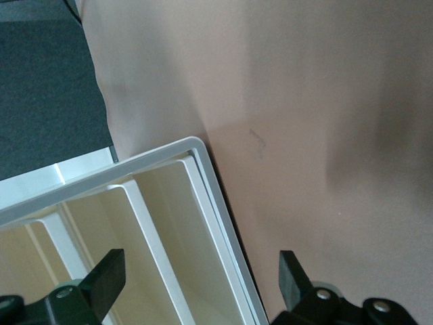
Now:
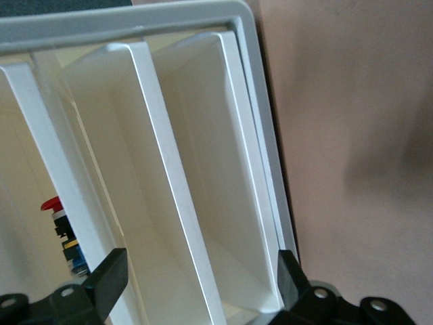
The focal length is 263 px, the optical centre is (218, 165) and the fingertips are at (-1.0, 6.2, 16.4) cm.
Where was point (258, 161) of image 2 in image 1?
[216, 227]
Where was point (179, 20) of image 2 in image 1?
[155, 161]
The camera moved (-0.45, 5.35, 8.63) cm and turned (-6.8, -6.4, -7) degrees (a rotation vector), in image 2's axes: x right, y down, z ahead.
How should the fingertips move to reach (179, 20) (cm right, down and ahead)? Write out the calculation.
In image 1: (155, 161)
Lens distortion: small
Without the rotation = (155, 161) rotated by (6.8, 6.4, 7) degrees = (188, 124)
Parallax in y = 124 - 20 = 104 px
Pixels from centre = 124 - 165 = -41 px
Depth = (focal length * move down - pixels from centre * move ahead) / parallax = (263 * 5.35 - (-41) * 8.63) / 104 = (1407.05 - (-353.83)) / 104 = 1760.88 / 104 = 16.9 cm
Right of the camera = (x - centre x) * depth / focal length = (179 - 218) * 16.9 / 263 = -2.5 cm
Down from the camera = (y - centre y) * depth / focal length = (20 - 165) * 16.9 / 263 = -9.3 cm
Offset = (right, down, depth) - fingertips = (-2.5, -9.3, 16.9) - (-1.0, 6.2, 16.4) = (-1.5, -15.5, 0.5) cm
Between the fingers? no
